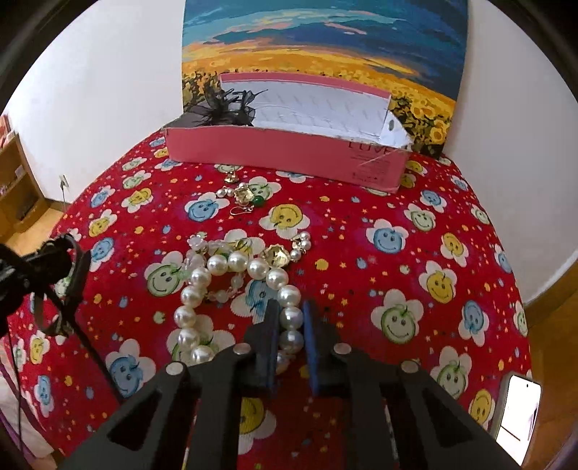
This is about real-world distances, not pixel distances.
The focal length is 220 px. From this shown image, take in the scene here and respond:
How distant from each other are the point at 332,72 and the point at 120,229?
1.150 feet

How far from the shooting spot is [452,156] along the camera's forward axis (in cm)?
32.0

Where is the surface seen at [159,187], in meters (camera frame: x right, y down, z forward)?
(-0.140, -0.068, 0.202)

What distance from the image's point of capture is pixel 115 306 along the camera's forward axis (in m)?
0.118

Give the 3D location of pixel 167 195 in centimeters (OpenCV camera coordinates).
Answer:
(-12.4, -5.5, 19.4)

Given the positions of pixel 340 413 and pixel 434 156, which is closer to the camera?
pixel 340 413

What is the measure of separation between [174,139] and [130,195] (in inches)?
3.20

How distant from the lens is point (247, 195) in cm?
18.9

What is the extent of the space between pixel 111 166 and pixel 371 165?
0.364m

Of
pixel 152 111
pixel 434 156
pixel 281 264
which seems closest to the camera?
pixel 281 264

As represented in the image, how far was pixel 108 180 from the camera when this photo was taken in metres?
0.214

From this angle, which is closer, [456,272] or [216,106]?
[456,272]

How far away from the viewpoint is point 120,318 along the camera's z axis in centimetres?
11.3

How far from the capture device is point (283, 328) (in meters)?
0.111

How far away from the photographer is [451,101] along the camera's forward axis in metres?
0.222

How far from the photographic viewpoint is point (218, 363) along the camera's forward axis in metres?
0.069

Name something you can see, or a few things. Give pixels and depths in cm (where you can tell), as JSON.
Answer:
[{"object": "phone", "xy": [516, 415]}, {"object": "pearl bracelet", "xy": [202, 278]}, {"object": "gold brooch", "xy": [276, 255], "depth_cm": 15.1}, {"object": "painting", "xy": [325, 54]}, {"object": "clear bead bracelet", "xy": [202, 245]}]

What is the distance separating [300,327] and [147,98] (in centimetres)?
60.6
